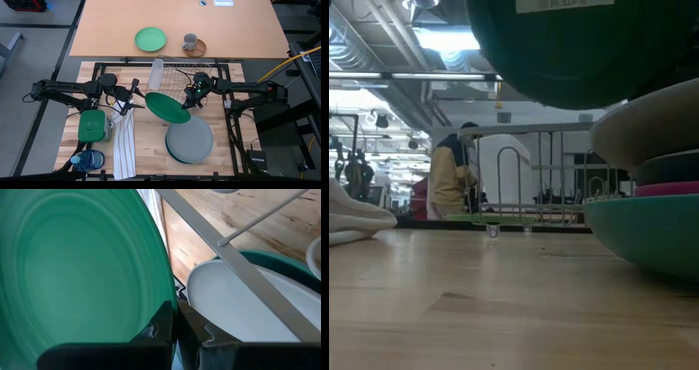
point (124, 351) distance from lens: 0.034 m
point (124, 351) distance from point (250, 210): 0.251 m
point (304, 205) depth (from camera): 0.165 m
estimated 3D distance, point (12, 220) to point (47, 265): 0.047 m
